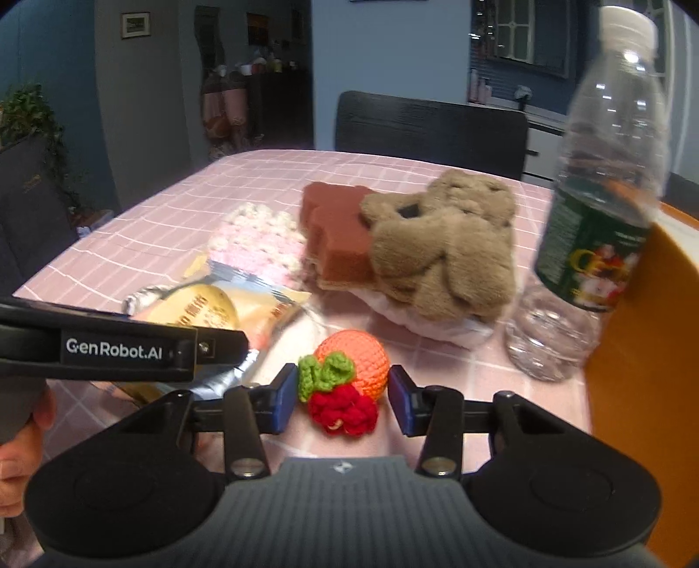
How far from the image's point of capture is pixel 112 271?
0.958 ft

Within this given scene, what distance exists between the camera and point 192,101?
216.2cm

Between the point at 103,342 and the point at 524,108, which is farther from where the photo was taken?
the point at 524,108

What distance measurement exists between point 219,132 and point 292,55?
1.68 m

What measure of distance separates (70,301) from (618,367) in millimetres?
455

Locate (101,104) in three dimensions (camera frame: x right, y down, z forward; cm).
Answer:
(-156.6, -123.2, 141.0)

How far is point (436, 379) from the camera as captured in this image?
0.625 ft

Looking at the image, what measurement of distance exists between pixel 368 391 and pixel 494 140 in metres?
0.61

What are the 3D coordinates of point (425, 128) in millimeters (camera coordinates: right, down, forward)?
(166, -338, 591)

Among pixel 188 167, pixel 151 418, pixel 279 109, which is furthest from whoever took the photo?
pixel 279 109

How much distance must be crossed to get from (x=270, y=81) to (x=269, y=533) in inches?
128.57

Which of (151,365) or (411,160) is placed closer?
(151,365)

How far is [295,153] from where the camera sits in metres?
0.63

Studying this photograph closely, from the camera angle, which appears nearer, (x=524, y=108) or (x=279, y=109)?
(x=524, y=108)

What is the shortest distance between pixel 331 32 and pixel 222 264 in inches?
77.79

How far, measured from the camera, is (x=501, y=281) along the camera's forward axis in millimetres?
139

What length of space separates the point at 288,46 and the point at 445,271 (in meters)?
4.11

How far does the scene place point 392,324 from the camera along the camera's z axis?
230 mm

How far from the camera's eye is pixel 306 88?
298.9 centimetres

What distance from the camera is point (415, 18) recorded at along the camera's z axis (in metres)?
1.28

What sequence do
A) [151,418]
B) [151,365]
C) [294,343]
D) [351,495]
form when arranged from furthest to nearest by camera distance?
[294,343] → [151,365] → [151,418] → [351,495]

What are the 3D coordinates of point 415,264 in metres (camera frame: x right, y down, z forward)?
(0.035, -0.015, 0.159)

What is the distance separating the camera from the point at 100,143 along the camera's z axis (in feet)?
5.05
